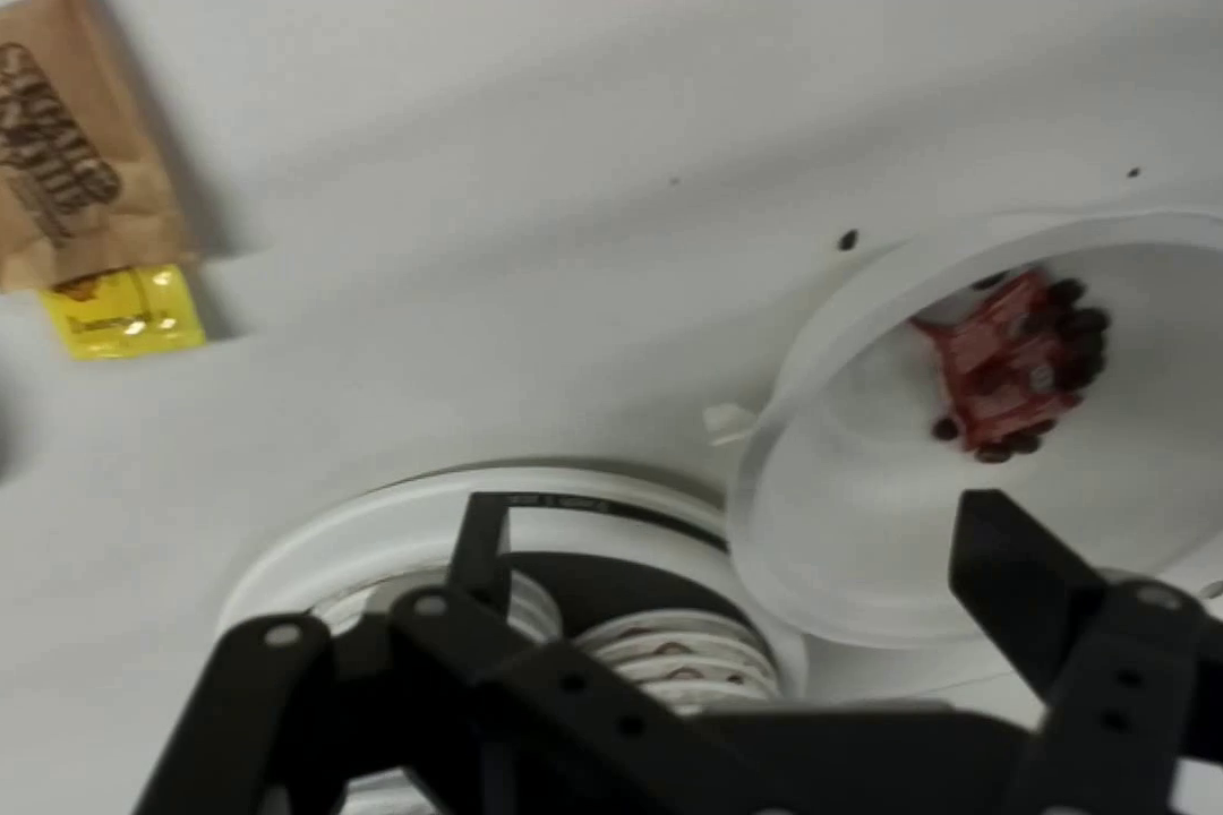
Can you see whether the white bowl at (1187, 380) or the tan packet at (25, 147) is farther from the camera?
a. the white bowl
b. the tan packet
a
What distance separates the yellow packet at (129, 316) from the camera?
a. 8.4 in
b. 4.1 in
a
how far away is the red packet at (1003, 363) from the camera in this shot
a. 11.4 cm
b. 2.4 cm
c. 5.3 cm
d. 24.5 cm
d
